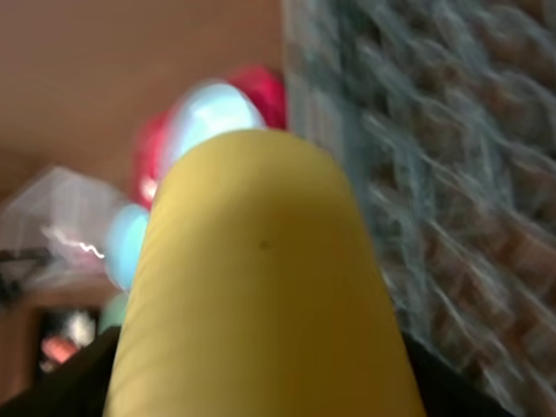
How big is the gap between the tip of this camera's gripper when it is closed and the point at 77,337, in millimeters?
683

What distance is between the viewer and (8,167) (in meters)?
0.955

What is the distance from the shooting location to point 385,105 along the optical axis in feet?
1.108

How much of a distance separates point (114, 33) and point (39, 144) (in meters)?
0.508

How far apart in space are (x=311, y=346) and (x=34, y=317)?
88.9 centimetres

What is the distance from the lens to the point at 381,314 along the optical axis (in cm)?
8.1

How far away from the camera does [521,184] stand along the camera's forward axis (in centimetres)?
26.7

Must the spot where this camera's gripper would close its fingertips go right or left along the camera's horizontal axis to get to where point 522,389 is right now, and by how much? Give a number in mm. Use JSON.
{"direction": "right", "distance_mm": 163}

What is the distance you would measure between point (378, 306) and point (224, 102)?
44.1cm

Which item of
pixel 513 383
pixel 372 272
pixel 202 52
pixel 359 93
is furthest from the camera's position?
pixel 202 52

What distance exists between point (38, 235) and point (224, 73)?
596 millimetres

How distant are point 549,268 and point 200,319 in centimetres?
26.8

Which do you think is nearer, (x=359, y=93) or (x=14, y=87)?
(x=359, y=93)

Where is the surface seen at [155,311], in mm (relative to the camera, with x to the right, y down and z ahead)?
(-24, 20, 72)

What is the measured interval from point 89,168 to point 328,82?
0.582m

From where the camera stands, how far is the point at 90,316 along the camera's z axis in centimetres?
62.6

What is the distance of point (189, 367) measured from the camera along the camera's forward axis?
0.061 metres

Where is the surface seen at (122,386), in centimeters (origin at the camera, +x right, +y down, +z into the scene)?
(-2.8, 3.2, 6.6)

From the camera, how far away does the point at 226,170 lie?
0.094 metres

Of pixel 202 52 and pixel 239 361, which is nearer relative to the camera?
pixel 239 361

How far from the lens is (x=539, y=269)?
25.8 cm

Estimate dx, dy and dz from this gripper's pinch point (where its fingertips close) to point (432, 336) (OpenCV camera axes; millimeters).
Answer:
(123, 63, 197)

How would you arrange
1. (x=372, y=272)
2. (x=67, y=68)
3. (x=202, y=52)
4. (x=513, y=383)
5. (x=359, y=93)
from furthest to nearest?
1. (x=67, y=68)
2. (x=202, y=52)
3. (x=359, y=93)
4. (x=513, y=383)
5. (x=372, y=272)

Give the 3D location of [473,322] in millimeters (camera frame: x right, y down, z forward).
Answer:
(139, 82, 277)

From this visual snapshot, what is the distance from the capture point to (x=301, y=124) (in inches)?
11.33

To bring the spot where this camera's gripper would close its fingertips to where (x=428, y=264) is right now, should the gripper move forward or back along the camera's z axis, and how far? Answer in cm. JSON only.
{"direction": "forward", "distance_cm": 20.7}
